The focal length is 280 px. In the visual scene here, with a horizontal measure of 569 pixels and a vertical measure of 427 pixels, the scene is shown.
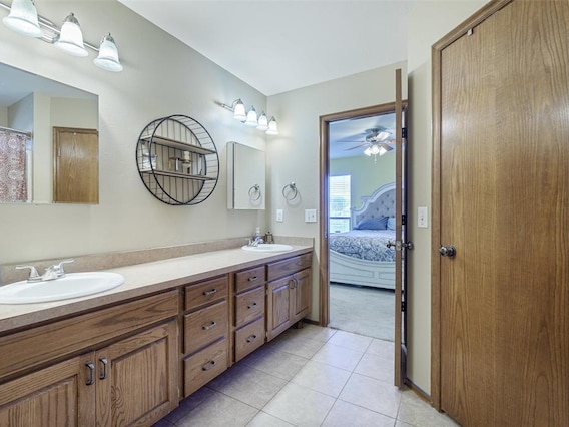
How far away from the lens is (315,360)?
7.28 feet

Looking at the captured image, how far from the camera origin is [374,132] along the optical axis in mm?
4693

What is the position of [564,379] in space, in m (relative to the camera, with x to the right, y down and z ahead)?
(1.07, 0.64, 1.12)

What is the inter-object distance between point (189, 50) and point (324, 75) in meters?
1.28

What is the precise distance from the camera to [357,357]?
7.50ft

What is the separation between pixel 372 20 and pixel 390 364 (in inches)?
100

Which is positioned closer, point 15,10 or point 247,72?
point 15,10

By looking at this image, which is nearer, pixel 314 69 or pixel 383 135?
pixel 314 69

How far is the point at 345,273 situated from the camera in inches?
173

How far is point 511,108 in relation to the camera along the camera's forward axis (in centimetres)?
129

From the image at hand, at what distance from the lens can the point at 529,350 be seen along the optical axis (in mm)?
1232

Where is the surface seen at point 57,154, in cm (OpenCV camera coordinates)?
(-123, -32, 146)

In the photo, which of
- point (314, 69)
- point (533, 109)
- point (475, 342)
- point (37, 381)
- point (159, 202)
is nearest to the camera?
point (37, 381)

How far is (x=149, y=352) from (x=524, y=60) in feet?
6.96

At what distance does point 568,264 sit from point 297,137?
7.80 ft

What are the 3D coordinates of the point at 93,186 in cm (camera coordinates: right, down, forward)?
(-113, -16, 160)

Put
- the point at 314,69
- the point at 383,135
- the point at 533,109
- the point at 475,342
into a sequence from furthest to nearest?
the point at 383,135
the point at 314,69
the point at 475,342
the point at 533,109

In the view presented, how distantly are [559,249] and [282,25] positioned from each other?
2.07m

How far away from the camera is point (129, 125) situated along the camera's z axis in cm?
182

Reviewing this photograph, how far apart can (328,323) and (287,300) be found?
2.40ft

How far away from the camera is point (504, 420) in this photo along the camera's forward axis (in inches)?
52.4

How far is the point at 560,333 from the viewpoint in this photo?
1132 mm

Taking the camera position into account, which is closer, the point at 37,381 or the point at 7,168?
the point at 37,381
